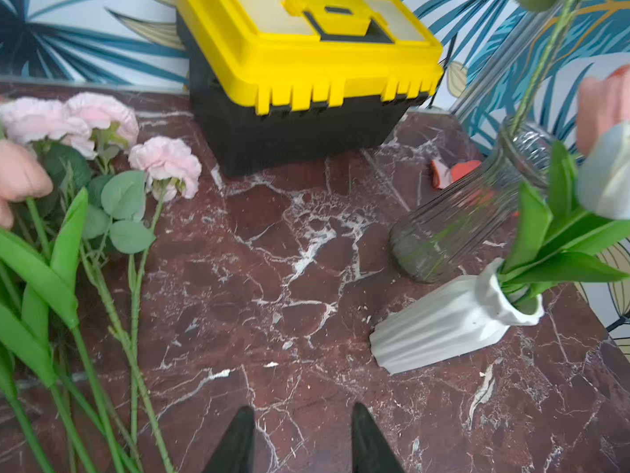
If only the right half of the picture were blacked out, would the white vase be mostly blacked out too? yes
If the white vase were pushed farther away from the gripper in the camera view, which side of the gripper would it end up on, left or right? right
